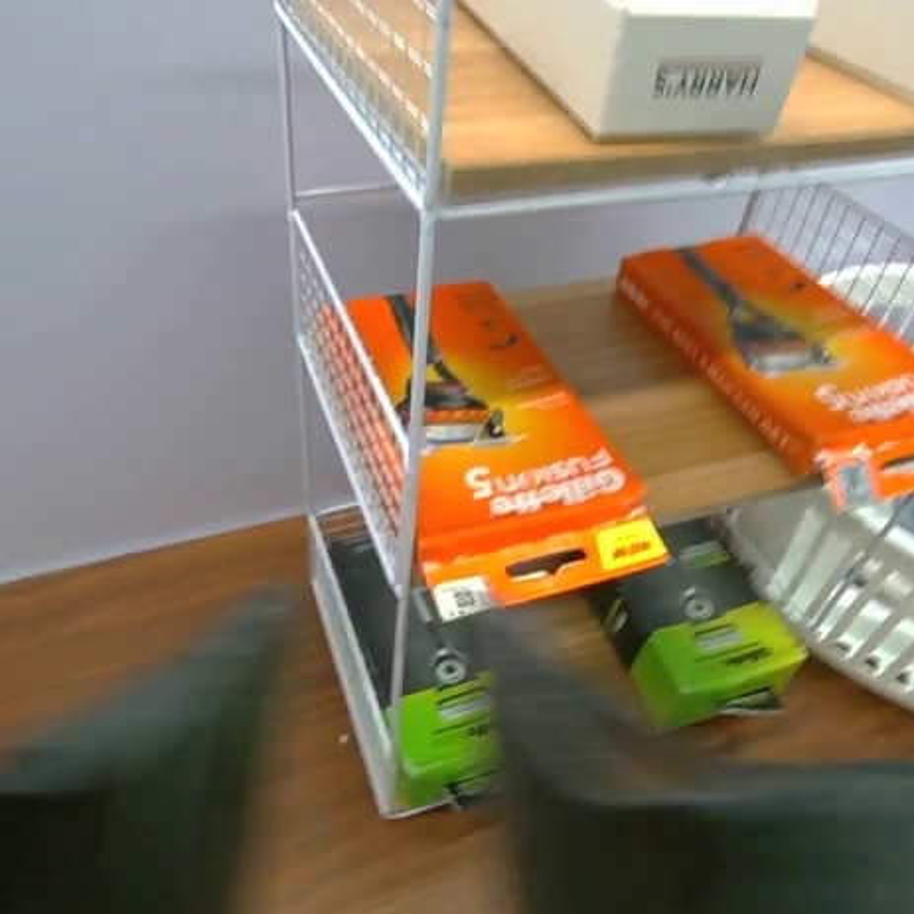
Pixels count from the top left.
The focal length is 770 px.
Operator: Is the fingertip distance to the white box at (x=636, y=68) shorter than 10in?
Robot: Yes.
